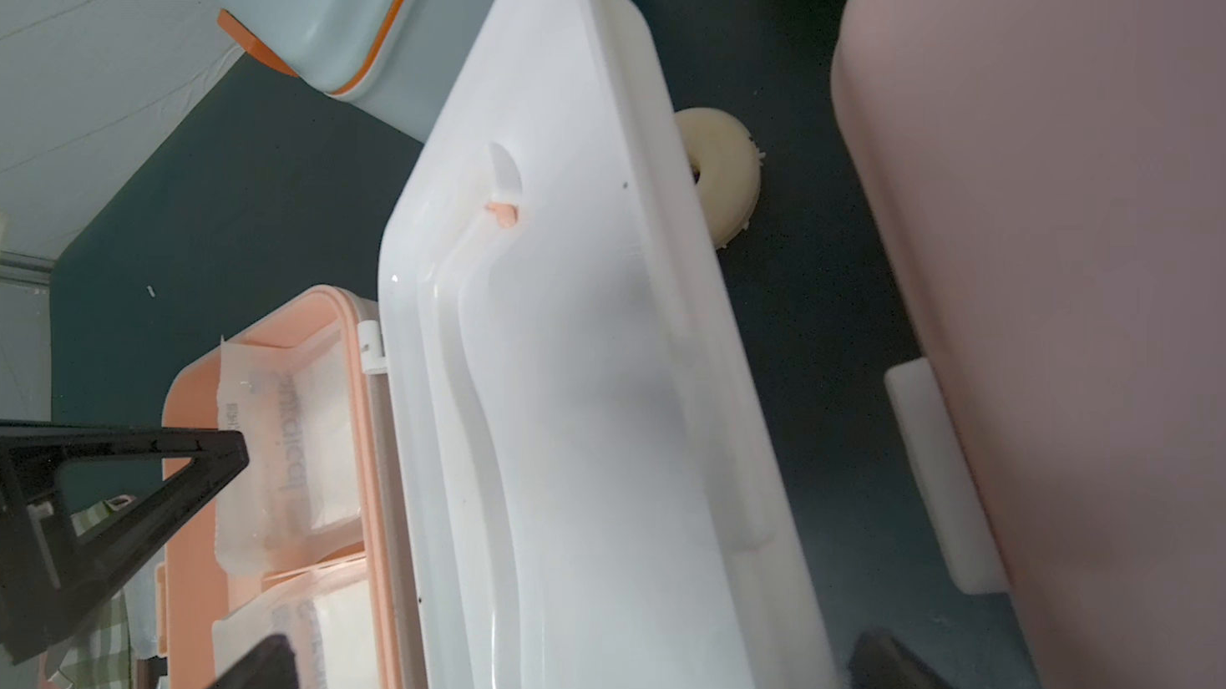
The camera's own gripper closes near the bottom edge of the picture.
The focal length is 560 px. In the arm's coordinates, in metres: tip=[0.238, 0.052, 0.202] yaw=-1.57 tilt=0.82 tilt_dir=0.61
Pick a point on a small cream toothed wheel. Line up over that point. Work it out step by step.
Small cream toothed wheel: pixel (724, 157)
Going straight down, the gripper lands at: (665, 614)
Offset right in the picture ≈ -0.012 m, after correcting for the viewing angle (in raw pixels, the point is right of the landing spot)
Offset up in the picture ≈ 0.166 m
Picture right, in the arm's axes = (cos(yaw), sin(yaw)) = (cos(-1.57), sin(-1.57)) = (0.001, -1.000)
Picture up, in the arm's axes = (-sin(yaw), cos(yaw)) = (1.000, 0.001)
Move = offset right × picture right + offset up × picture up = -0.012 × (0.001, -1.000) + 0.166 × (1.000, 0.001) = (0.166, 0.012) m
Goal = tip + move = (0.238, 0.052) + (0.166, 0.012) = (0.404, 0.064) m
Distance to move = √(0.166² + 0.012²) = 0.166 m
Already lined up (within 0.02 m)? 0.166 ≥ 0.02, so no
